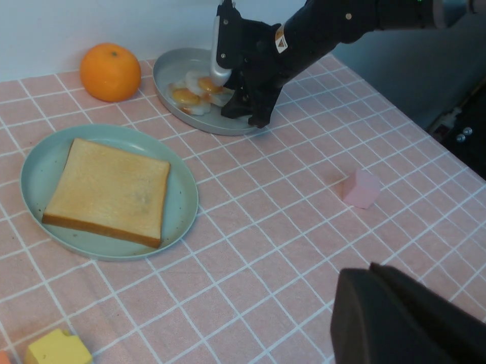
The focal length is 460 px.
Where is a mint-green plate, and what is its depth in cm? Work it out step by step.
Pixel: (42, 170)
Endpoints: (21, 192), (197, 192)
Span in pixels = 197 - 21 = 176 px
Physical span ≈ 20.2 cm
Distance from the camera = focal length × physical span / span in pixels = 460 × 20.2 / 176 = 52.8 cm
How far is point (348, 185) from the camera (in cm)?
68.3
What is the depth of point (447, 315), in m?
0.092
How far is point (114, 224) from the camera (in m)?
0.473
